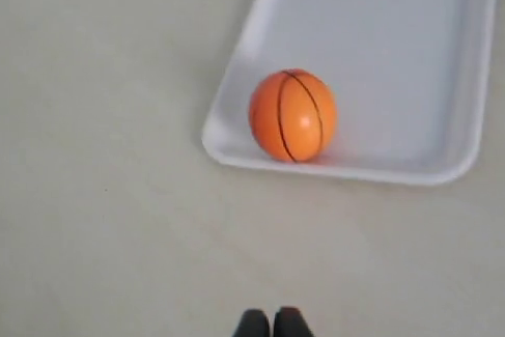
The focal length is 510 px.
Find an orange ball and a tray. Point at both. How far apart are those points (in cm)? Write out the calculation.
Orange ball: pixel (291, 106), depth ≈ 32.2 cm
Tray: pixel (400, 50), depth ≈ 40.2 cm
Offset in the image plane ≈ 10.6 cm
Depth offset = 40.2 - 32.2 = 8.0 cm
Total distance = sqrt(offset in the image plane^2 + depth offset^2) = sqrt(10.6^2 + 8.0^2) = 13.3 cm
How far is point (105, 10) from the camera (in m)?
0.550
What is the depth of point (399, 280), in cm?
30.9
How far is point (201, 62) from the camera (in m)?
0.461
